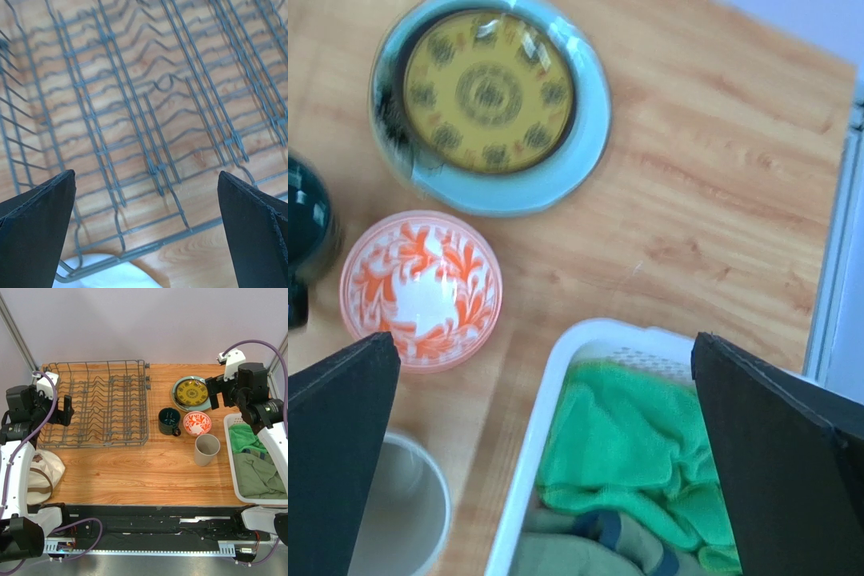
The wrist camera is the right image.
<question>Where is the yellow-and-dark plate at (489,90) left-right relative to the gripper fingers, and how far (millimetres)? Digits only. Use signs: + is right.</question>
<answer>-49</answer>
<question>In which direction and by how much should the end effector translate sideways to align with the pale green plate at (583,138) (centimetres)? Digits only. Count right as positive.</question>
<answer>3.0</answer>
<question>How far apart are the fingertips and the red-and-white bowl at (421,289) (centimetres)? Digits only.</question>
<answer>28.2</answer>
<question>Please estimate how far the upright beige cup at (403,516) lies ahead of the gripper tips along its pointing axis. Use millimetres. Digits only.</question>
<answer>29</answer>
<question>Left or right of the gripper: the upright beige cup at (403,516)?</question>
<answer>left</answer>
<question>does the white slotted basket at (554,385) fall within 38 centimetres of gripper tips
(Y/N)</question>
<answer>Y</answer>
